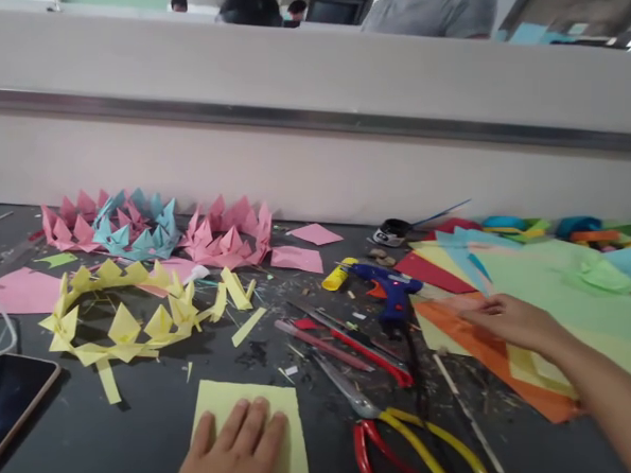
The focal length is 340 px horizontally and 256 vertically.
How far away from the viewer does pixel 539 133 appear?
82.5 centimetres

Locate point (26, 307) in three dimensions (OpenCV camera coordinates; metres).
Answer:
(-0.359, 0.118, 0.332)

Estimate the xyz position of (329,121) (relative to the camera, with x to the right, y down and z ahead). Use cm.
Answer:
(1.4, -26.3, 63.6)

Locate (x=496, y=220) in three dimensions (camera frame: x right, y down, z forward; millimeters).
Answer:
(350, -38, 850)

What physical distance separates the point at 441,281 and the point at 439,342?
0.171 meters

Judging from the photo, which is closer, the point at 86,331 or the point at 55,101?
the point at 86,331

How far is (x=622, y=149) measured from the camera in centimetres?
91.2

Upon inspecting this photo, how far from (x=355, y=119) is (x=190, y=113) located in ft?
0.905

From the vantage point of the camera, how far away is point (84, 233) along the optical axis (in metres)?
0.458

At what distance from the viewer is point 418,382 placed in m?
0.423

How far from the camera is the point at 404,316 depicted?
0.497 m

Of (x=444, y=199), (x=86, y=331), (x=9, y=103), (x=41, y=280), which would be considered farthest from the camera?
(x=444, y=199)

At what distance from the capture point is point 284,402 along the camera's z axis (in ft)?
1.112

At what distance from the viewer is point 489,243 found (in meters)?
0.805

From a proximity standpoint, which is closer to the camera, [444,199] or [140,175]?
[140,175]

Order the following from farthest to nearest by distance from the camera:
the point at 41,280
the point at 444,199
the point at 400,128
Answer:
the point at 444,199 > the point at 400,128 > the point at 41,280

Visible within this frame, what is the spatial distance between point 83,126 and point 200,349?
0.513 meters

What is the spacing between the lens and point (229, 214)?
0.605 meters

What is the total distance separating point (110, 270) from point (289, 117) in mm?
452

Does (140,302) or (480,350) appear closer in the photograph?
(140,302)

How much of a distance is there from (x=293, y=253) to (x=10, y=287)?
44.6 centimetres

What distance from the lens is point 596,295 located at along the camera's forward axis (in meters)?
0.701

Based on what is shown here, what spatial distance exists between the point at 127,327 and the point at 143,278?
0.438ft
